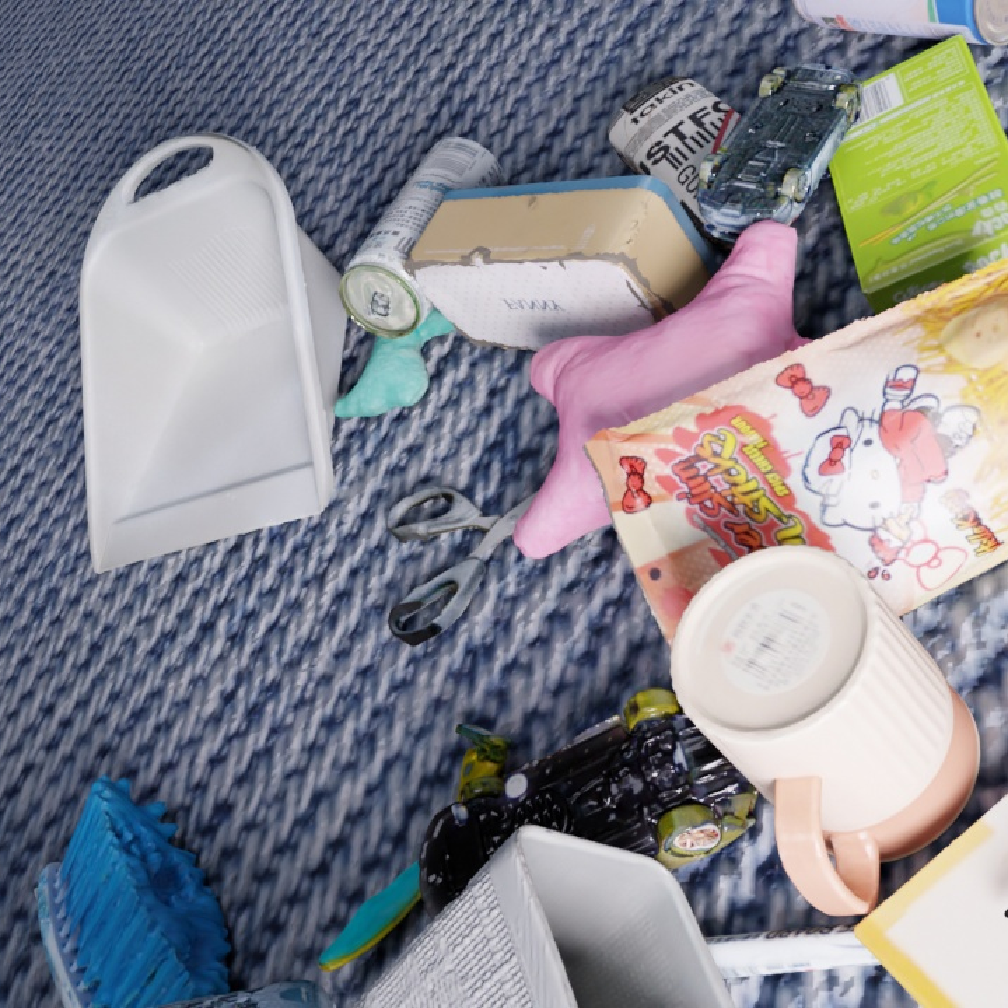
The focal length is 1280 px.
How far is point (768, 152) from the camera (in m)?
0.652
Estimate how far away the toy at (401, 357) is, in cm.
81.9
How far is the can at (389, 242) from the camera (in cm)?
82.5
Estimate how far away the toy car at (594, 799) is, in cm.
54.6
